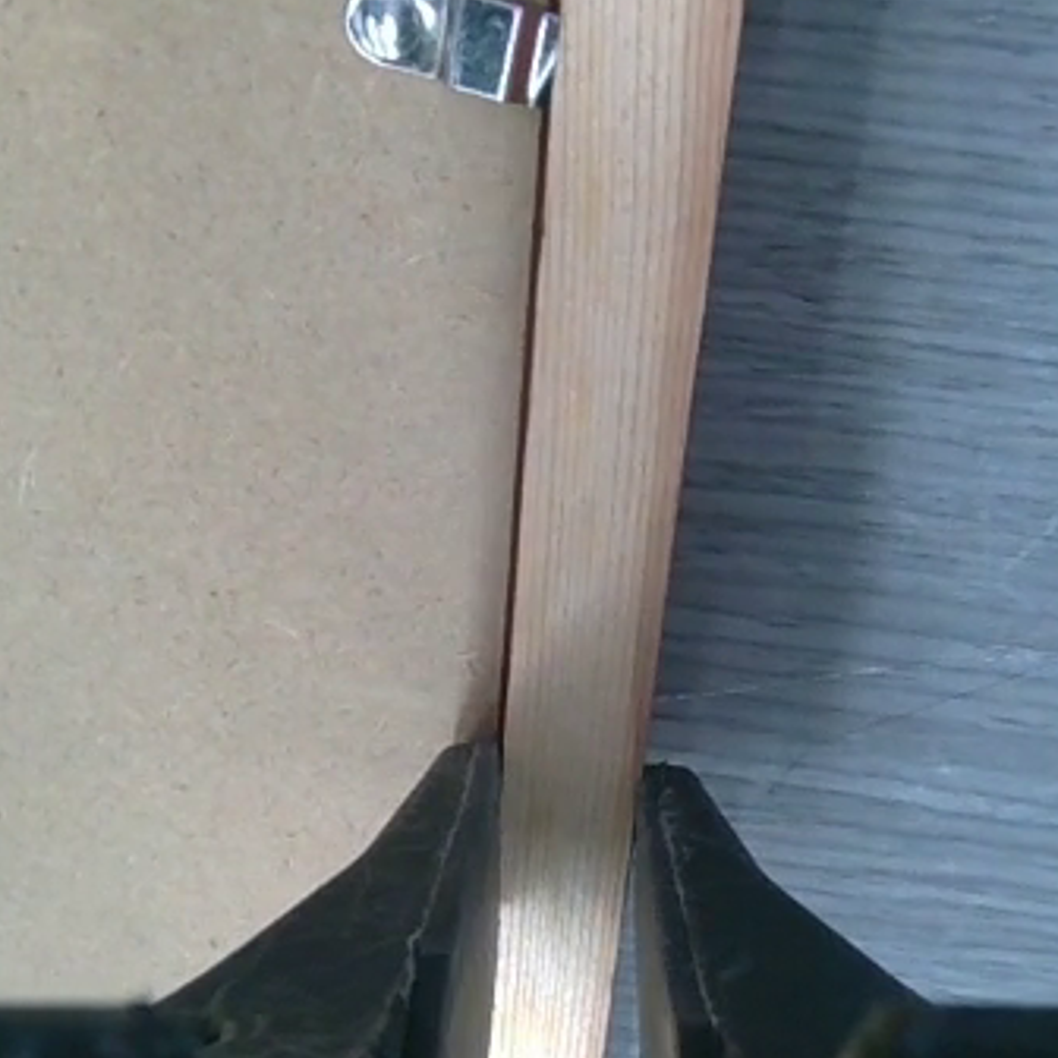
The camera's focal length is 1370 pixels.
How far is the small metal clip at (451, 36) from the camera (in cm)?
12.8
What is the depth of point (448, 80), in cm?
12.5
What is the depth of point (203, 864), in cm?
17.1
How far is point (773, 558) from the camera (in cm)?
14.7
